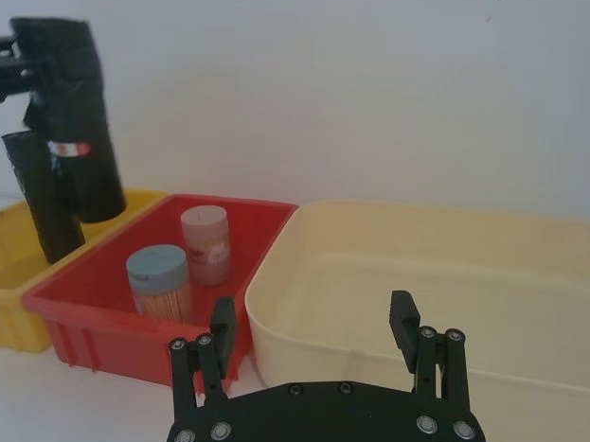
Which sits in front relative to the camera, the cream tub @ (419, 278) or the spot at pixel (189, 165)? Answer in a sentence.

Of the spot at pixel (189, 165) and the cream tub @ (419, 278), the one nearer the lens is the cream tub @ (419, 278).

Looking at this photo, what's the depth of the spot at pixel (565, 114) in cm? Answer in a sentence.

Seen from the camera, the spot at pixel (565, 114) lies at a depth of 39.1 cm.

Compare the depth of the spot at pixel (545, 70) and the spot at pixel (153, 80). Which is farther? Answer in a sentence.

Between the spot at pixel (545, 70) and the spot at pixel (153, 80), the object deeper in the scene is the spot at pixel (153, 80).

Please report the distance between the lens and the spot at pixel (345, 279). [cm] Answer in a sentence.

The estimated depth of the spot at pixel (345, 279) from the camera is 43.6 cm.

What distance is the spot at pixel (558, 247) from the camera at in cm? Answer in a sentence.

As far as I can tell, the spot at pixel (558, 247) is 41.5 cm from the camera.

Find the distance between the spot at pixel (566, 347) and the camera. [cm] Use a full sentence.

The camera's distance to the spot at pixel (566, 347) comes out to 33.6 cm.

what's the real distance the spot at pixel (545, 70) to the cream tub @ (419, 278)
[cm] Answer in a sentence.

The spot at pixel (545, 70) and the cream tub @ (419, 278) sit about 25.6 cm from each other.

